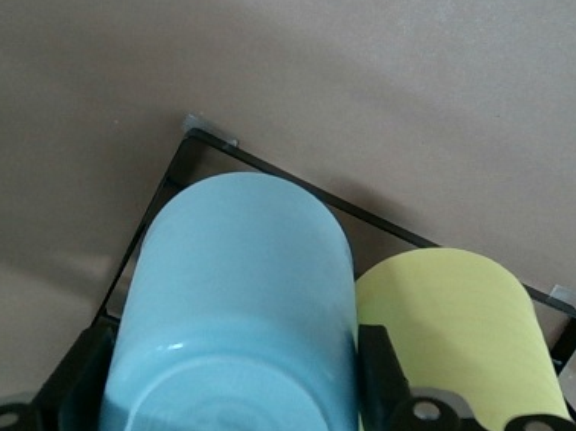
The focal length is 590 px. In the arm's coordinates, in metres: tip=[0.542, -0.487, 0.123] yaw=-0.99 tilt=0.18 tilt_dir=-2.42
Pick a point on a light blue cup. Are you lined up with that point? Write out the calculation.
Light blue cup: at (240, 352)
Going straight down, the gripper lands at: (235, 351)
Offset right in the image ≈ 0.003 m
Offset up in the image ≈ 0.027 m
Image right, in the arm's axes = (cos(yaw), sin(yaw)) = (cos(-0.99), sin(-0.99)) = (0.549, -0.836)
Image up, in the arm's axes = (-sin(yaw), cos(yaw)) = (0.836, 0.549)
Move = offset right × image right + offset up × image up = 0.003 × (0.549, -0.836) + 0.027 × (0.836, 0.549) = (0.024, 0.012) m
New position = tip + move = (0.542, -0.487) + (0.024, 0.012) = (0.566, -0.475) m
Length of the move = √(0.024² + 0.012²) = 0.027 m
Lined up (within 0.02 m)? 0.027 ≥ 0.02, so no
